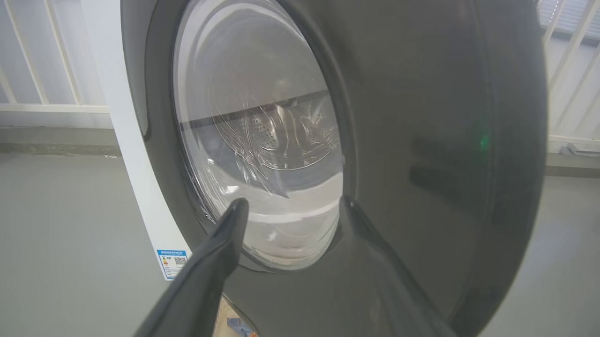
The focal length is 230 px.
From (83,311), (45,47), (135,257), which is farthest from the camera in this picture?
(45,47)

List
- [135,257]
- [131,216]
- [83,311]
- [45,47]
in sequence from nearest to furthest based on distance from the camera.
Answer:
1. [83,311]
2. [135,257]
3. [131,216]
4. [45,47]

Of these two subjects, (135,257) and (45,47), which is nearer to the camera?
(135,257)

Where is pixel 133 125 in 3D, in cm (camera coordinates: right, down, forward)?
(-27.7, -6.3, 38.1)

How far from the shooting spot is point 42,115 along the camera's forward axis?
1.17 metres

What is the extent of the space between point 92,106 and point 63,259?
850mm

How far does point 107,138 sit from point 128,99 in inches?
42.90

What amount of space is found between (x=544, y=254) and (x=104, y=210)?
1541 mm

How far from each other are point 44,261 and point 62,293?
0.15m

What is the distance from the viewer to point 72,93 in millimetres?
1086

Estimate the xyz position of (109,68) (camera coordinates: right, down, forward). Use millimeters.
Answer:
(-285, -143, 337)

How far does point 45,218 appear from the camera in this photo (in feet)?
2.44

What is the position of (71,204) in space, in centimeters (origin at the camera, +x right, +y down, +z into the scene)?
(-83.4, 15.3, 81.3)

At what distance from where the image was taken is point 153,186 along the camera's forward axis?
1.432ft

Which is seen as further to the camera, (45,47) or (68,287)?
(45,47)

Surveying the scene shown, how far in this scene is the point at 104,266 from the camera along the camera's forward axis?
611mm

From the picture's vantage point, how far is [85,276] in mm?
576

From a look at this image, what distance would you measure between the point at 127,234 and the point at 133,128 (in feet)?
1.68

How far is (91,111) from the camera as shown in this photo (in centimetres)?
113.8

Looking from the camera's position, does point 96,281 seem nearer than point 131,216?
Yes

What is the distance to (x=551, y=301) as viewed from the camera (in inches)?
23.08

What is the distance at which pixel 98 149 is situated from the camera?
1.13 metres

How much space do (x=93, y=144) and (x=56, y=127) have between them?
1.182 ft
